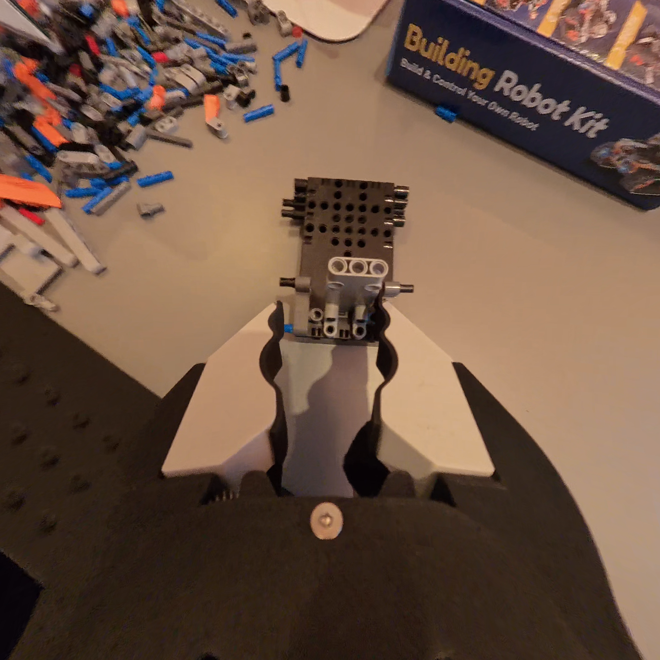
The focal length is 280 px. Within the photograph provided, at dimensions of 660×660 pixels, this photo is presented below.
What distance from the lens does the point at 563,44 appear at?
15.8 centimetres

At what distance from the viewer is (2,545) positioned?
5.47 inches

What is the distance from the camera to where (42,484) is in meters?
0.144

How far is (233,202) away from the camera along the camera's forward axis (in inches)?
7.83

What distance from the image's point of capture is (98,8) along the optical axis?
22.0 cm

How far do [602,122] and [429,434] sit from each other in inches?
9.35

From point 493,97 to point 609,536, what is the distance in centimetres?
29.3

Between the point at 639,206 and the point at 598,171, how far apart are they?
1.71 inches

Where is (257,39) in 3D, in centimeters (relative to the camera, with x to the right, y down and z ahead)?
(-5.8, -23.5, 22.4)

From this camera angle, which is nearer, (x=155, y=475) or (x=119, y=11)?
(x=155, y=475)

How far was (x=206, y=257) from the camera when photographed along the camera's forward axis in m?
0.191

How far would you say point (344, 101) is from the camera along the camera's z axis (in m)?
0.216

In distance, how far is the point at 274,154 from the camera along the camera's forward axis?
0.678ft

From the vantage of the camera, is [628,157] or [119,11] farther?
[119,11]

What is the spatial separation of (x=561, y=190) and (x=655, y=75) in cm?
6.6

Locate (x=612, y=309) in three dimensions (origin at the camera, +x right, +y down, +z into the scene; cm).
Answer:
(19.8, -1.5, 19.4)

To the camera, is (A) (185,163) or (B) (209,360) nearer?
(B) (209,360)

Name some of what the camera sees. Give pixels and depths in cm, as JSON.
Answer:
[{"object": "black perforated block", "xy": [348, 218], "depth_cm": 17.1}]
